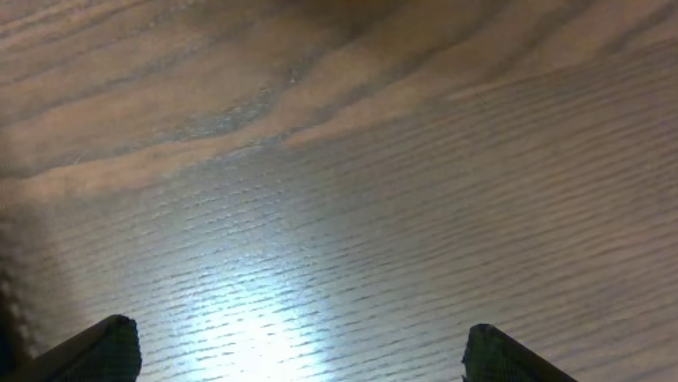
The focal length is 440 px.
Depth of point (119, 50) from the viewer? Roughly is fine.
0.19 m

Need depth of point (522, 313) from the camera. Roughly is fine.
0.22 m

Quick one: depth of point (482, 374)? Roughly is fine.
0.09 m

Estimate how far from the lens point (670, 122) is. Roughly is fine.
0.20 m

